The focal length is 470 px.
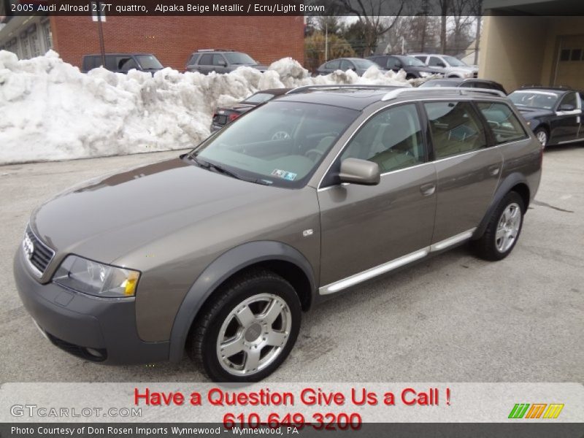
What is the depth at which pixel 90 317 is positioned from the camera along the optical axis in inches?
90.2

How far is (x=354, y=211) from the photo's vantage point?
3.13 metres

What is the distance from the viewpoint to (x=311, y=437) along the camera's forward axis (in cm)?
248

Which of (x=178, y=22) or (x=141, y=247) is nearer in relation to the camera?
(x=141, y=247)

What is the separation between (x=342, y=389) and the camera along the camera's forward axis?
2.83m

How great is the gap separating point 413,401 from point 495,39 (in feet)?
57.9

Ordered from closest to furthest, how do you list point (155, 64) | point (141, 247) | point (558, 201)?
point (141, 247), point (558, 201), point (155, 64)

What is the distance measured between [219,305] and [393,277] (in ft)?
7.22

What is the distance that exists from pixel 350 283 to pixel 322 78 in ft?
48.6

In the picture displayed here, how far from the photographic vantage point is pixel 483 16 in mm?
17500

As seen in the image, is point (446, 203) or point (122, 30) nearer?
point (446, 203)

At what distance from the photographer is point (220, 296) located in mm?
2570

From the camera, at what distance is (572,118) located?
11219 mm

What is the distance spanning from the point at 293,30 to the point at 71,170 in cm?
2288

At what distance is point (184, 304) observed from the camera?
2.43 m

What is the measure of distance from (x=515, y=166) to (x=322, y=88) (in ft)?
6.51

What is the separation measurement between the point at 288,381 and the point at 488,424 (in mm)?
1143

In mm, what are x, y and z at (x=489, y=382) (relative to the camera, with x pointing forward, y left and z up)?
(2893, -1209, -999)

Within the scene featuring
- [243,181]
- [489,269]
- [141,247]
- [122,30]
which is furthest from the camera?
[122,30]

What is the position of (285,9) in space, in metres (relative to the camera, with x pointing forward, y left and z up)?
(28.52, 0.37, 12.63)

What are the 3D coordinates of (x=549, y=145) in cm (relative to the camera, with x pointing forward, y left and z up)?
(1124, -612, 175)

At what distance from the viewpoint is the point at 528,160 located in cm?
468

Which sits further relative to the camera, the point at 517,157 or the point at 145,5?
the point at 145,5
